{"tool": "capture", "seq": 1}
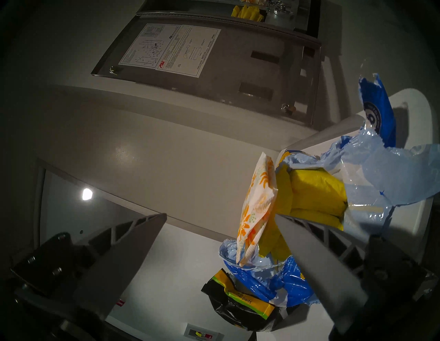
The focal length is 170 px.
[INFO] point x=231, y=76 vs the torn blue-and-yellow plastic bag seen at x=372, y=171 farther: Point x=231, y=76
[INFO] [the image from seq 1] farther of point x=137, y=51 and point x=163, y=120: Point x=163, y=120
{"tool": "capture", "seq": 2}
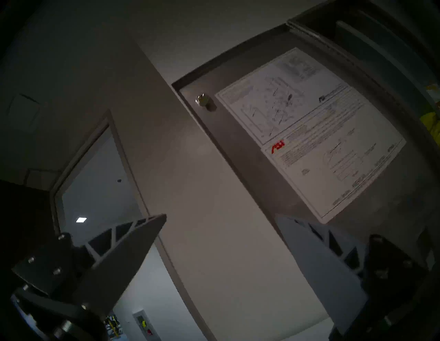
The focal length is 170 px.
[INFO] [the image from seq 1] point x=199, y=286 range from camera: 2.30 metres
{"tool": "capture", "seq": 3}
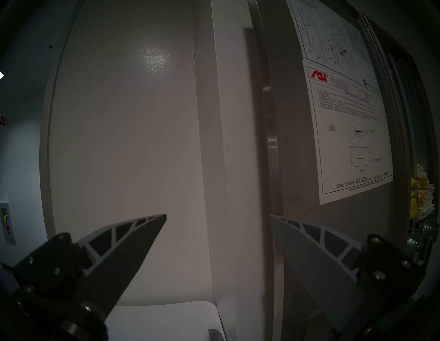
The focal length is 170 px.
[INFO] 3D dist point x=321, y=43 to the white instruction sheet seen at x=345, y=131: 0.10 metres
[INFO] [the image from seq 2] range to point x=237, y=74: 0.31 metres
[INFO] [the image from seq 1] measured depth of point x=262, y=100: 0.41 metres
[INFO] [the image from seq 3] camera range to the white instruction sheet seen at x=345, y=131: 0.16 metres
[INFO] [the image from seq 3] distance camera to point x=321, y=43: 0.16 metres
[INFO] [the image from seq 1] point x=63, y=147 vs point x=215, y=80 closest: Point x=215, y=80
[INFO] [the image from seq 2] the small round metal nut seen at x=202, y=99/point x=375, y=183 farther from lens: The small round metal nut seen at x=202, y=99
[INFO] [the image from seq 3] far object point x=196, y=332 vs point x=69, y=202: Point x=69, y=202
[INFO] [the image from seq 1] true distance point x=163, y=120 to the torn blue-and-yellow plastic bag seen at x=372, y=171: 0.83 metres
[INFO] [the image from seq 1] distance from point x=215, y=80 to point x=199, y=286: 2.71 metres
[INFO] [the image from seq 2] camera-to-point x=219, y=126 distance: 0.28 metres
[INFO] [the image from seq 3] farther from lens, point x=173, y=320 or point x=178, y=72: Point x=178, y=72
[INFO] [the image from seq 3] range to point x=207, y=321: 0.36 metres
